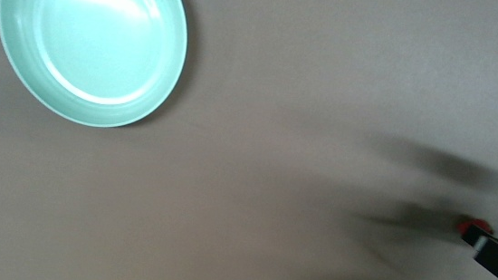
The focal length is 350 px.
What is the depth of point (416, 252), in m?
0.472
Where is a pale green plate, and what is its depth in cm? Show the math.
Pixel: (92, 42)
Edges: (3, 45), (186, 45)
Size in the image = 186 − 3 = 183 px
True size ≈ 19.7 cm
Depth = focal length × true size ÷ size in the image = 350 × 19.7 ÷ 183 = 37.7 cm
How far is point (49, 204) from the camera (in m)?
0.465
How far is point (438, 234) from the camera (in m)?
0.460
